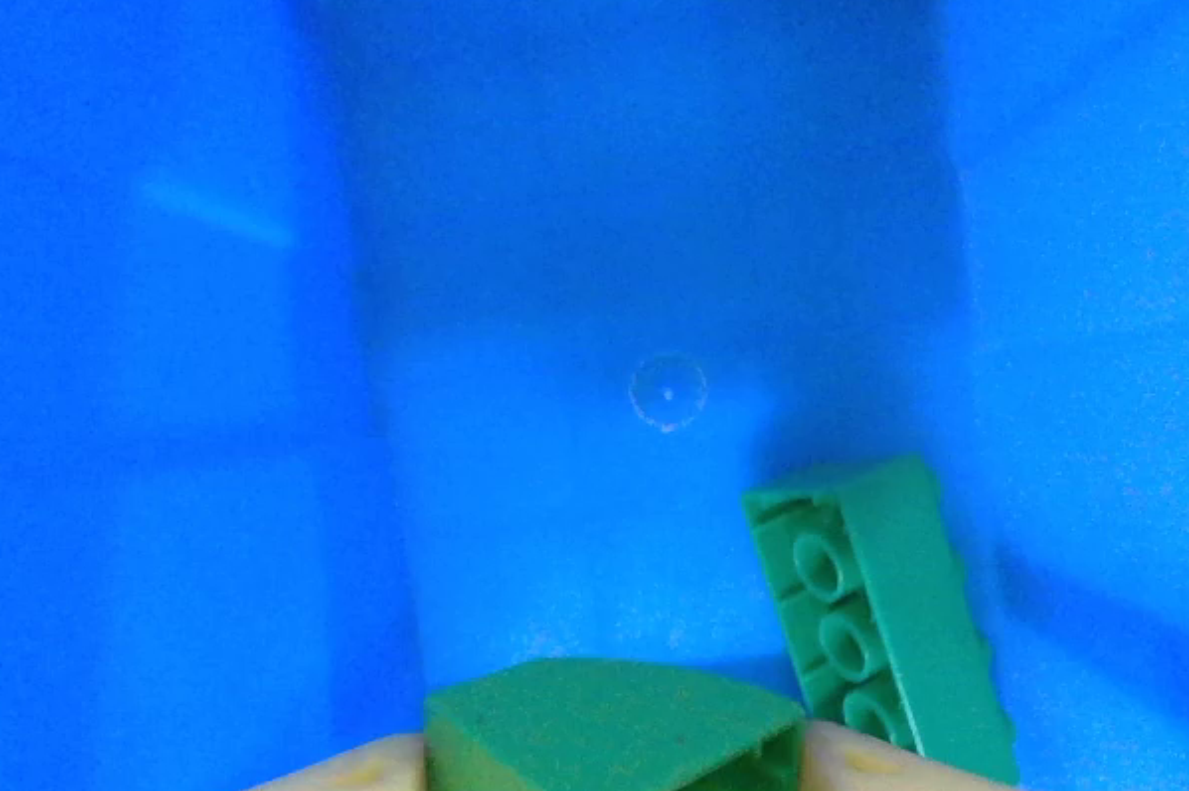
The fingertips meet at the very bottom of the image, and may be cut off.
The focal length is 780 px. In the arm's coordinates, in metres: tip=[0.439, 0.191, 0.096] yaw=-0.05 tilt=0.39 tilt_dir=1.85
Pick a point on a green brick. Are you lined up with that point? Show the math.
Green brick: pixel (611, 782)
Where the gripper would land: (610, 767)
Error right in the image: about 0.003 m
Error up in the image: about 0.007 m
Image right, in the arm's axes = (cos(yaw), sin(yaw)) = (cos(-0.05), sin(-0.05)) = (0.999, -0.050)
Image up, in the arm's axes = (-sin(yaw), cos(yaw)) = (0.050, 0.999)
Move = error right * image right + error up * image up = 0.003 * (0.999, -0.050) + 0.007 * (0.050, 0.999) = (0.003, 0.007) m
Target = tip + move = (0.439, 0.191) + (0.003, 0.007) = (0.442, 0.198) m
Distance to move = sqrt(0.003^2 + 0.007^2) = 0.008 m
Lined up (within 0.02 m)? 0.008 < 0.02, so yes
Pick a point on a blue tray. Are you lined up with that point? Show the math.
Blue tray: pixel (553, 283)
Where the gripper would land: (610, 767)
Error right in the image: about -0.020 m
Error up in the image: about 0.071 m
Image right, in the arm's axes = (cos(yaw), sin(yaw)) = (cos(-0.05), sin(-0.05)) = (0.999, -0.050)
Image up, in the arm's axes = (-sin(yaw), cos(yaw)) = (0.050, 0.999)
Move = error right * image right + error up * image up = -0.020 * (0.999, -0.050) + 0.071 * (0.050, 0.999) = (-0.016, 0.072) m
Target = tip + move = (0.439, 0.191) + (-0.016, 0.072) = (0.423, 0.263) m
Distance to move = sqrt((-0.016)^2 + 0.072^2) = 0.074 m
Lined up (within 0.02 m)? 0.074 >= 0.02, so no
